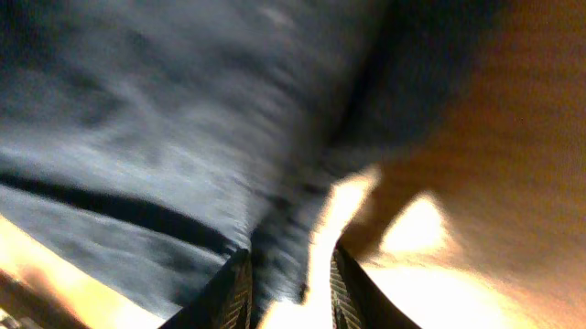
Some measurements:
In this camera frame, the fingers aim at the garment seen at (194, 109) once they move up.
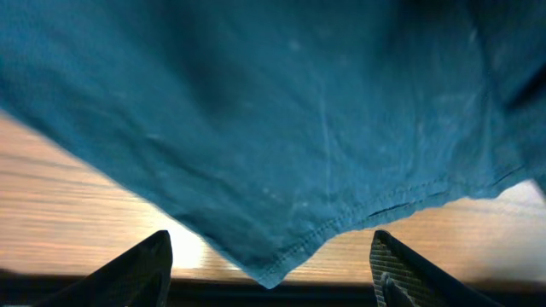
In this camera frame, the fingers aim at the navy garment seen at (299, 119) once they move up.
